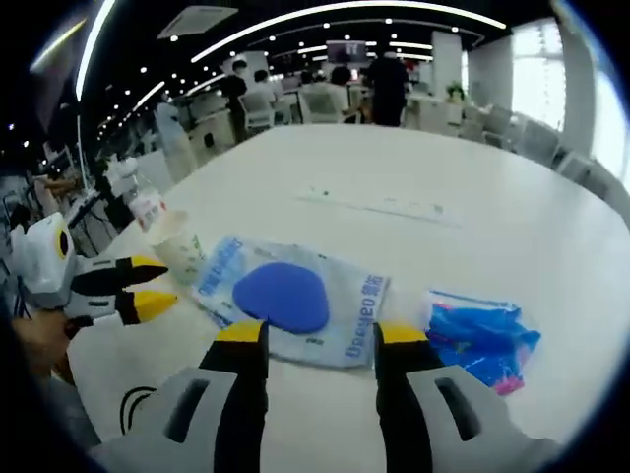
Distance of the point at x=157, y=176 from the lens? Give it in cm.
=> About 144.9 cm
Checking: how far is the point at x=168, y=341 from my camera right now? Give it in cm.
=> About 17.5 cm
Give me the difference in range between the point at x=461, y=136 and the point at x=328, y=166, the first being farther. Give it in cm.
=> About 161.9 cm
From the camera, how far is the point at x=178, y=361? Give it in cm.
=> About 15.8 cm
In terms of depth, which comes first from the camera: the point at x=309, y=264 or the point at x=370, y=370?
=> The point at x=370, y=370
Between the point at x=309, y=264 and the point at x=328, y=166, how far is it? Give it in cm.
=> About 30.3 cm
